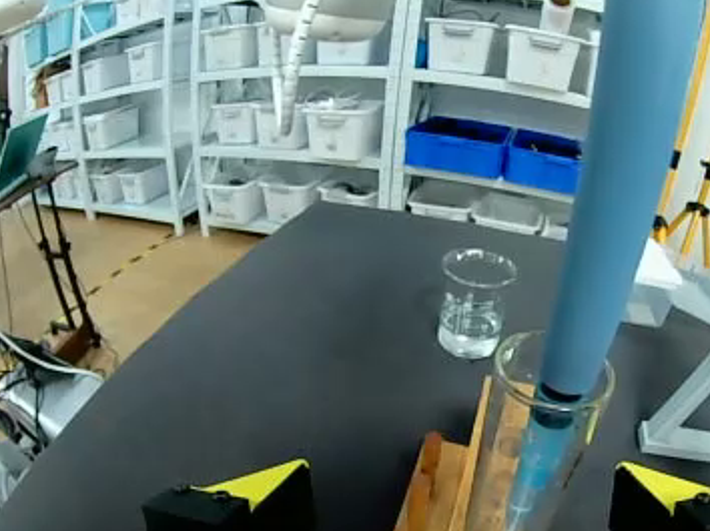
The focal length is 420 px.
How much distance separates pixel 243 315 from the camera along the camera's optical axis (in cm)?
44.0

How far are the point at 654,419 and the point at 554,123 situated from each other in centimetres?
207.0

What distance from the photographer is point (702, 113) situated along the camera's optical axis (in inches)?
59.62

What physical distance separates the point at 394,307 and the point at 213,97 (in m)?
2.543

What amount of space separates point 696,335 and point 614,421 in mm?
217

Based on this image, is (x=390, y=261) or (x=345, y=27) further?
(x=390, y=261)

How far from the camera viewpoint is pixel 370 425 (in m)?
0.305

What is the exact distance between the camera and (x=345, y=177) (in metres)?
2.293

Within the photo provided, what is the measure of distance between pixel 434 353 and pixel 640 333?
24.1cm

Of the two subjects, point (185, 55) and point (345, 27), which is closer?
point (345, 27)

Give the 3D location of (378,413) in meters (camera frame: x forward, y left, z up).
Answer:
(0.317, -0.015, -0.115)

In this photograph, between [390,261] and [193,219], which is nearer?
[390,261]

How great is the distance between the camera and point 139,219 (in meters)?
2.850

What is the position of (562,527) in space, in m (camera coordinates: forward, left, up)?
(0.209, -0.126, -0.170)

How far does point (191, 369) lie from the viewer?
14.44 inches

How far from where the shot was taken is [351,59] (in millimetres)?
1765

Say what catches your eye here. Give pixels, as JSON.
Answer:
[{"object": "clear test tube", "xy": [518, 483]}]

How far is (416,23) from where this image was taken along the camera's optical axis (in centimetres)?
154.6
